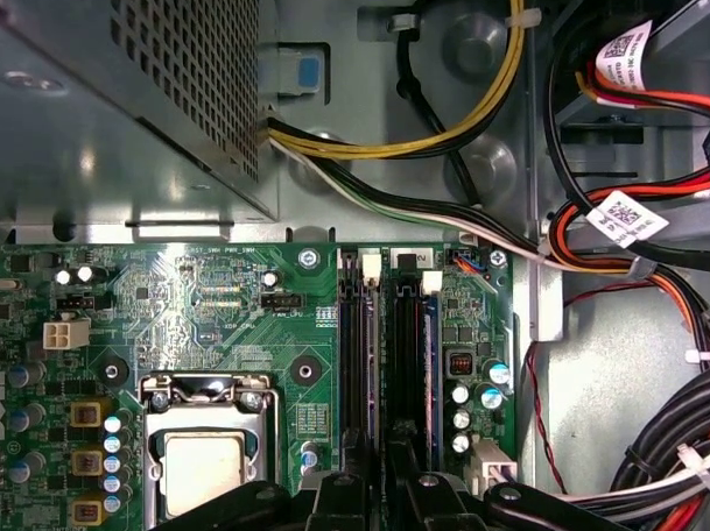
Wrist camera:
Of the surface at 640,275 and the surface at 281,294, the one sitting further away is the surface at 281,294.
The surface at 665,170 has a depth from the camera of 18.5cm.
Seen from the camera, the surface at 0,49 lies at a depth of 4.3cm.
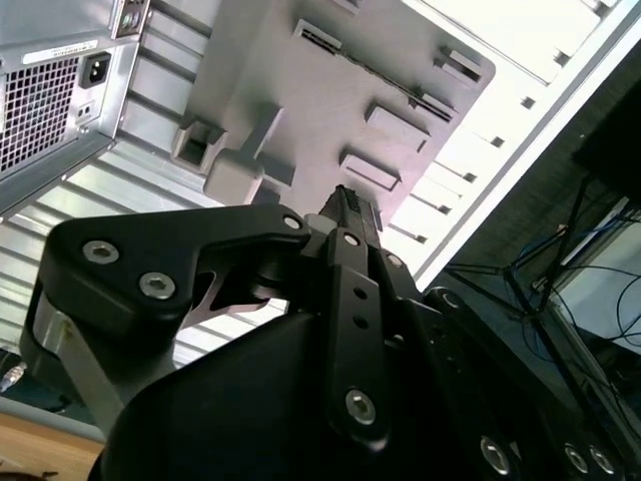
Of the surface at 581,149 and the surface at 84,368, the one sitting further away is the surface at 581,149.
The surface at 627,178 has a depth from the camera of 103.9cm.
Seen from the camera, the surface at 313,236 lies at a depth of 12.8cm.
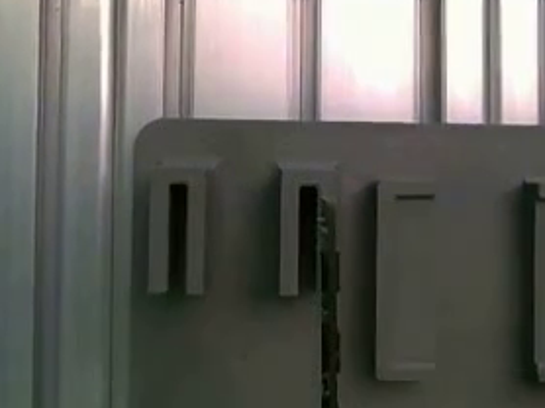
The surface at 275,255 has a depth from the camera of 24.0cm.
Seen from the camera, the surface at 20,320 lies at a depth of 24.4cm.
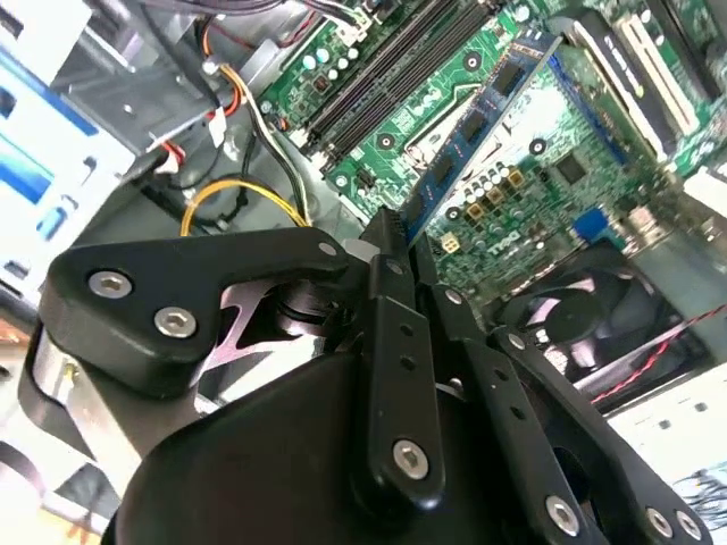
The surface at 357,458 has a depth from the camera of 6.6cm.
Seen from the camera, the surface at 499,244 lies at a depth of 35.2cm.
